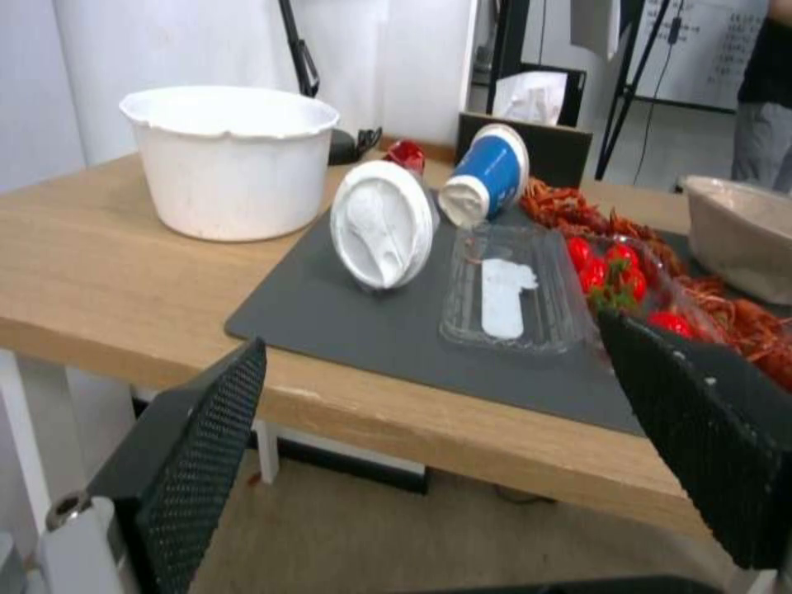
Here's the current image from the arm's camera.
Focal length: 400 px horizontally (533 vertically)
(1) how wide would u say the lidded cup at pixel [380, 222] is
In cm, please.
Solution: 9.1 cm
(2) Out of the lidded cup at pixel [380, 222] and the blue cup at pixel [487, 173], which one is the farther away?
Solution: the blue cup
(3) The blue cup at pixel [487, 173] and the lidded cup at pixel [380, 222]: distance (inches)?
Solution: 8.4 in
